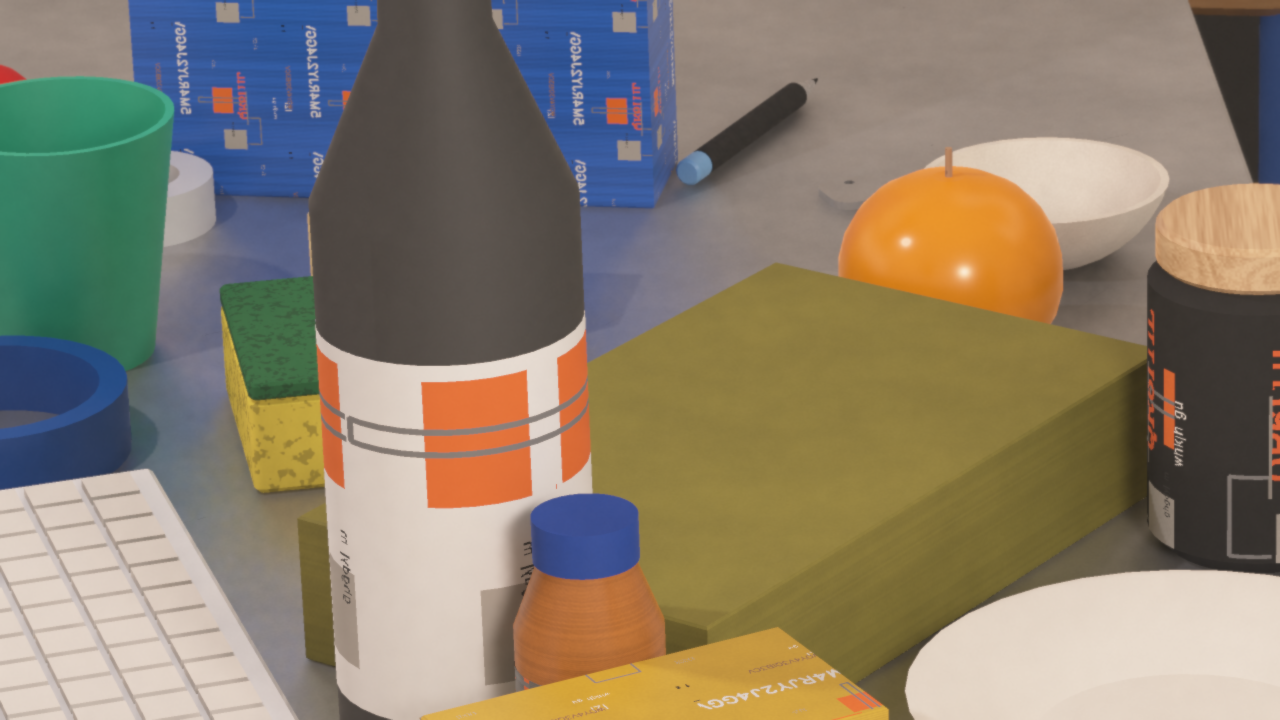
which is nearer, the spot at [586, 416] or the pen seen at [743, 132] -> the spot at [586, 416]
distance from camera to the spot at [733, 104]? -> approx. 2.19m
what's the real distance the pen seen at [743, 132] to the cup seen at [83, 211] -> approx. 0.32m
